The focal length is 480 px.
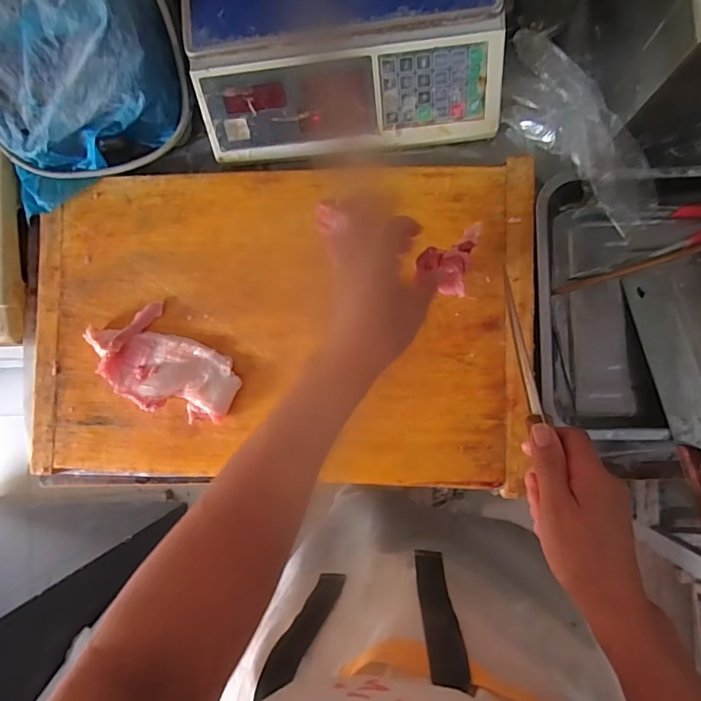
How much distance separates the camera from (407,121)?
546mm

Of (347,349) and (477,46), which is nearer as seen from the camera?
(347,349)

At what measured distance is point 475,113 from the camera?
537 mm

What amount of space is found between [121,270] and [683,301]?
64.6 centimetres

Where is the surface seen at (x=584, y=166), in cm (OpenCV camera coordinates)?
(24.6, -19.4, 50.9)

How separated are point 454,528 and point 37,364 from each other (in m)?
0.638

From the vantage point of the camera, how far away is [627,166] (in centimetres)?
50.7

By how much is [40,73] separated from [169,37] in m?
0.142

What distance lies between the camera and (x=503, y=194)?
1.735ft

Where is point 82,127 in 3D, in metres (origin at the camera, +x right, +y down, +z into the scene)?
(-0.297, -0.248, 0.538)

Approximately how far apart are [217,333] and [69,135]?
0.271 metres

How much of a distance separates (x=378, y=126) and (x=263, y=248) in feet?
0.622

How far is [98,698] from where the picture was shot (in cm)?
25.1

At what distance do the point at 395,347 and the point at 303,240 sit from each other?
232mm

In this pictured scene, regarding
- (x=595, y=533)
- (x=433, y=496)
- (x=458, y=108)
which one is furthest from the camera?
(x=433, y=496)

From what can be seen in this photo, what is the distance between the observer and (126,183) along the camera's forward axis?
0.583 meters

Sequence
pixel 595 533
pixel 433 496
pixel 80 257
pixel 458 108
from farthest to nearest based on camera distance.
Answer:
pixel 433 496 > pixel 80 257 > pixel 458 108 > pixel 595 533

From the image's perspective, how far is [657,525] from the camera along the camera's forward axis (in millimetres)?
1249

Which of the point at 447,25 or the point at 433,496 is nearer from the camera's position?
the point at 447,25

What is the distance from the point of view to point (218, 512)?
0.319 metres

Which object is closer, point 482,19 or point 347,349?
point 347,349

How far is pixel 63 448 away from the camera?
22.80 inches

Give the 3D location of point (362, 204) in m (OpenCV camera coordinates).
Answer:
(0.013, -0.163, 0.540)
